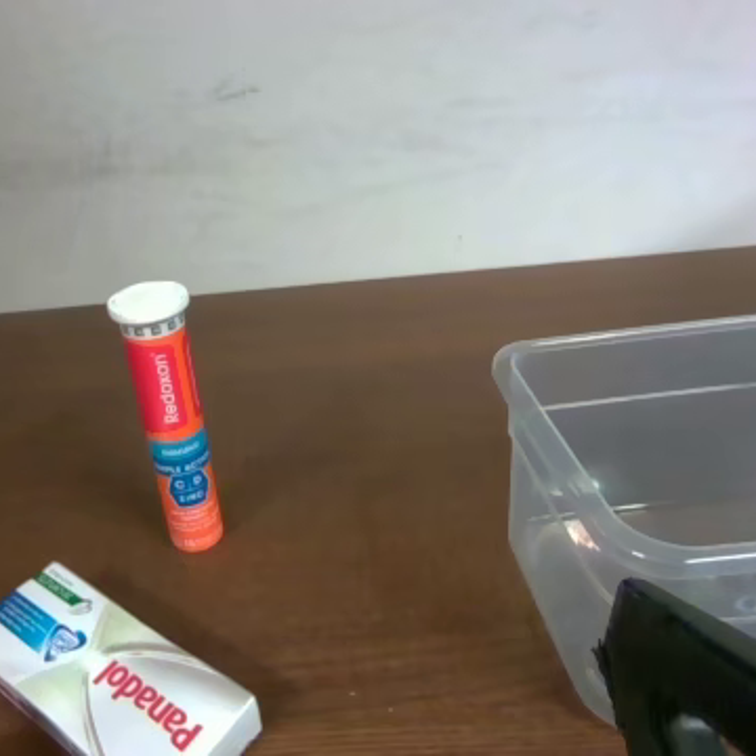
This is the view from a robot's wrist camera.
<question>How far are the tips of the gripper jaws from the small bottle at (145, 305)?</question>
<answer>20.2 centimeters</answer>
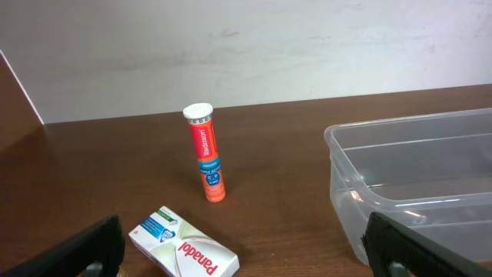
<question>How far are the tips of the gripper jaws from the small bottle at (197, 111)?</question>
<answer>20.1 centimeters</answer>
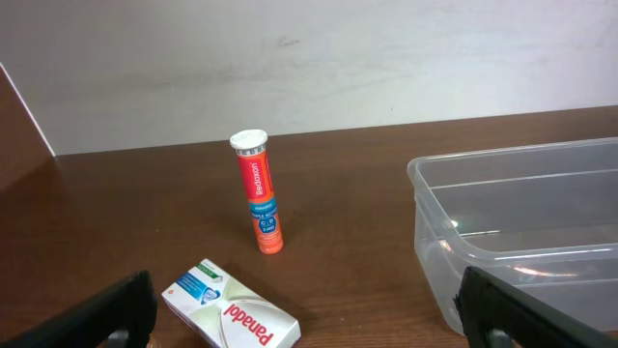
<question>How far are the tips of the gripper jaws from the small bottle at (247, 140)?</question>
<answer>20.1 centimeters</answer>
